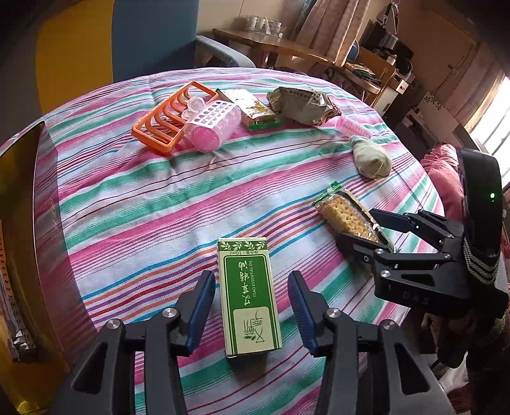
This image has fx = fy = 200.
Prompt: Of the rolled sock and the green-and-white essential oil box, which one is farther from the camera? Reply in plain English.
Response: The farther one is the rolled sock.

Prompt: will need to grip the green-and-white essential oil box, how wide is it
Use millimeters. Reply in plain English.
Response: I'd estimate 29 mm.

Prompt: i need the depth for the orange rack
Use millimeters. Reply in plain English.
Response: It's 191 mm away.

